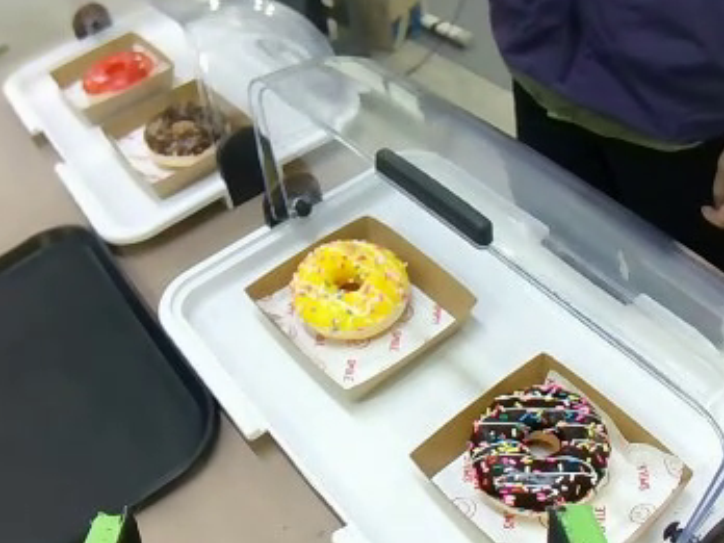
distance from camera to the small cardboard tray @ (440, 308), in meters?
0.589 meters.
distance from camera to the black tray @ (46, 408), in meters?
0.578 meters.
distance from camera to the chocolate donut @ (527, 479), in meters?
0.461 meters.
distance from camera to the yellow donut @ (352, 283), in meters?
0.583 meters.
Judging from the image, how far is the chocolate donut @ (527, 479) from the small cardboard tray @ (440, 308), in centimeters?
17.2 centimeters.
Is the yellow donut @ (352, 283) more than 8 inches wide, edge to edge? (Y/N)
N.
